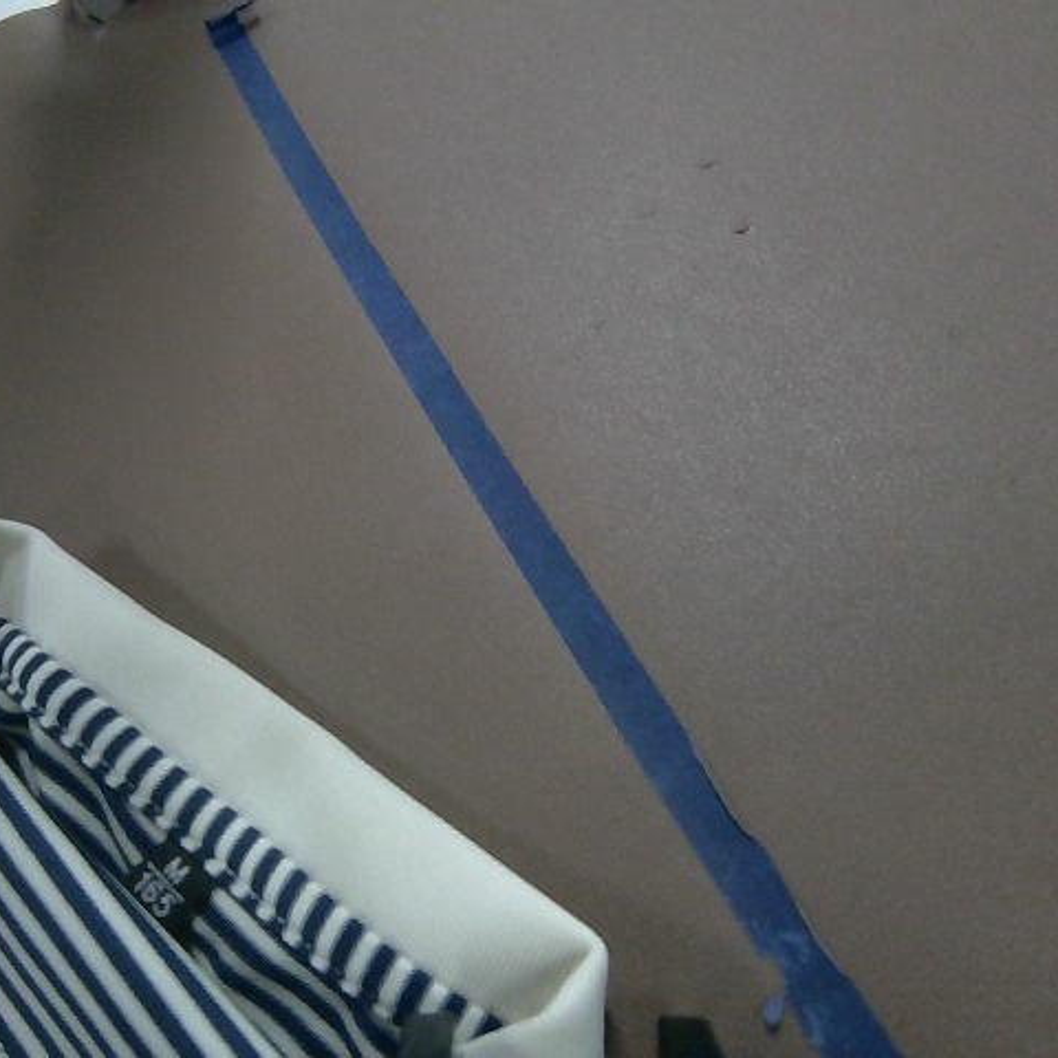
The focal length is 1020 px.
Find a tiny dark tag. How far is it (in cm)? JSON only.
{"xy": [170, 882], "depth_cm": 18.2}
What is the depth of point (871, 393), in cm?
19.8
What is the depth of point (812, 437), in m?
0.20
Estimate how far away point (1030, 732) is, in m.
0.17
